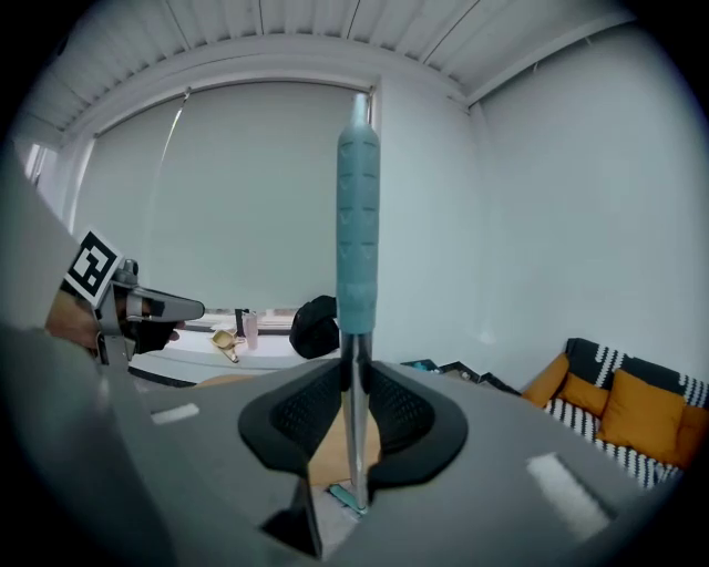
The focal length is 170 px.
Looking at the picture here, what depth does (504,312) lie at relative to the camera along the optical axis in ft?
3.550

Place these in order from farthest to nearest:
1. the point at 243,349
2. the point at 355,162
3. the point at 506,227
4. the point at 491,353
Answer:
1. the point at 491,353
2. the point at 506,227
3. the point at 243,349
4. the point at 355,162

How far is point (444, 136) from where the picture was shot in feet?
3.398

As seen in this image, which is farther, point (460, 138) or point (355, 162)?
point (460, 138)

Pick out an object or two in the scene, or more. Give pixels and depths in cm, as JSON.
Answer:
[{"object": "broom", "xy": [357, 200], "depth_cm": 8.5}]

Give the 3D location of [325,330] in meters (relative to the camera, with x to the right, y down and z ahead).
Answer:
(-0.188, 0.302, 0.968)

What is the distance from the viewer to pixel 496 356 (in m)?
1.100

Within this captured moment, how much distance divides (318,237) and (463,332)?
1.461 metres

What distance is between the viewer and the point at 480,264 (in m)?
1.263

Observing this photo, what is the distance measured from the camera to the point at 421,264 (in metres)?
1.108

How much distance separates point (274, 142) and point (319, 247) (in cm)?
86.4

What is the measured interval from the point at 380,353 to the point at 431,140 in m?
1.668

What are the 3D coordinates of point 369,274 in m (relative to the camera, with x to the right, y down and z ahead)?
(0.007, -0.003, 0.091)

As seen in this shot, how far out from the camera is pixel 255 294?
106.9 cm

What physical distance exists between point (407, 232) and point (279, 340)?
1.180 m

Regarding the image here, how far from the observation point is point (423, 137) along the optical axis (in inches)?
39.14

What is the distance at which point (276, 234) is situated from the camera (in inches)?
41.50
